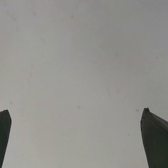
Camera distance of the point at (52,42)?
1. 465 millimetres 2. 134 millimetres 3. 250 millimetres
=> 1
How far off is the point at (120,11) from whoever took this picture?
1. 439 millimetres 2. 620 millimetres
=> 1
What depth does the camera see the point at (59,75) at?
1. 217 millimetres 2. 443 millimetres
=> 2
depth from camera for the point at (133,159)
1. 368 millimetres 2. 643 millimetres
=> 1
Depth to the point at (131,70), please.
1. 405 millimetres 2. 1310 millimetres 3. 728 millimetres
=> 1
